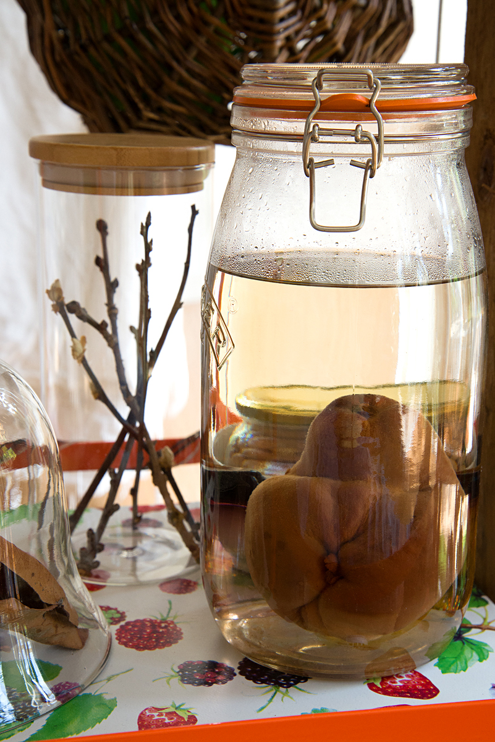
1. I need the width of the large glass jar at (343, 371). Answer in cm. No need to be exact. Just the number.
13
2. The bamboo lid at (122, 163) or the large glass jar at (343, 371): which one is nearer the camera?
large glass jar
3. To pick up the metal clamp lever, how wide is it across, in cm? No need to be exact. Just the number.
3
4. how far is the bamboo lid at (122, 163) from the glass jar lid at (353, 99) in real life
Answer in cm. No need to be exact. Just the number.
16
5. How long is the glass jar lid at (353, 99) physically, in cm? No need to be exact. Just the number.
11
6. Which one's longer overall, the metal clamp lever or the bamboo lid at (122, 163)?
bamboo lid
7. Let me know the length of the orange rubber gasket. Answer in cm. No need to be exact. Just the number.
10
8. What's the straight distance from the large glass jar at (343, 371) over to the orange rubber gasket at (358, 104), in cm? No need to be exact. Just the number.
12
